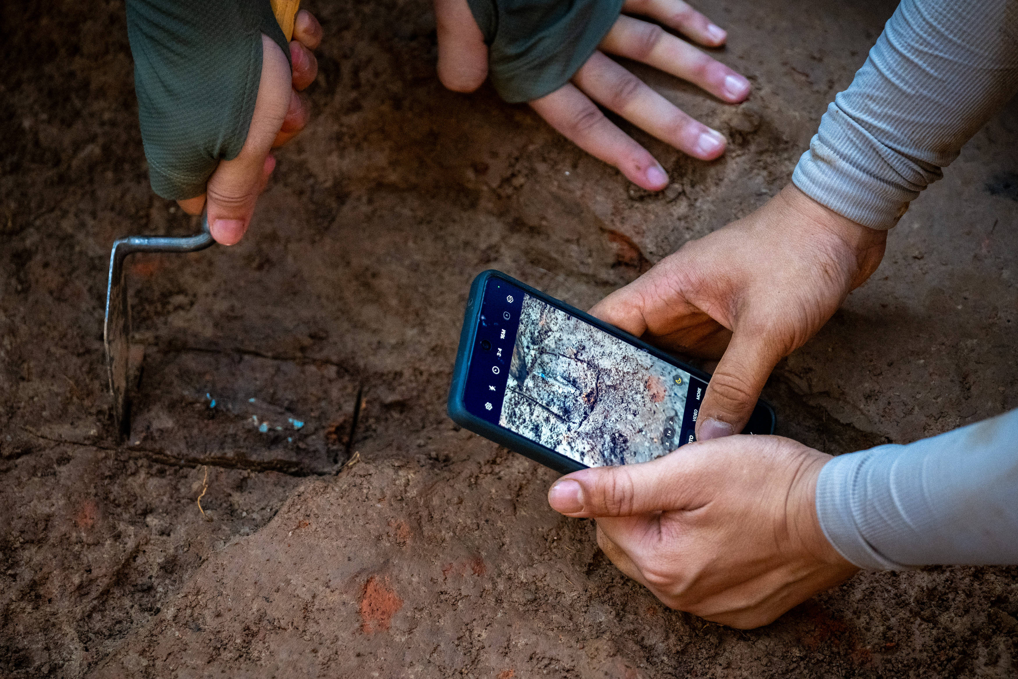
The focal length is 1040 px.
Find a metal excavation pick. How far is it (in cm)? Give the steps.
Pixel: (123, 310)
Edge pixels: (117, 435), (156, 237)
Apparent size = √((156 − 117)² + (435 − 237)²) = 202 px
True size ≈ 11.8 cm
Depth = focal length × true size / apparent size = 1040 × 11.8 / 202 = 60.8 cm
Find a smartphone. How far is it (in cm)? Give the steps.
Pixel: (571, 384)
Edge pixels: (461, 344), (770, 433)
Apparent size = √((770 − 461)² + (433 − 344)²) = 322 px
True size ≈ 16.4 cm
Depth = focal length × true size / apparent size = 1040 × 16.4 / 322 = 53.0 cm
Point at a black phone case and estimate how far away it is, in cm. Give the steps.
Pixel: (506, 434)
Edge pixels: (457, 366), (772, 409)
Apparent size = √((772 − 457)² + (409 − 366)²) = 318 px
True size ≈ 15.5 cm
Depth = focal length × true size / apparent size = 1040 × 15.5 / 318 = 50.7 cm
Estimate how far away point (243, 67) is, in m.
0.509
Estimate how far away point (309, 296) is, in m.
0.687
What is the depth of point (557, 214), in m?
0.684
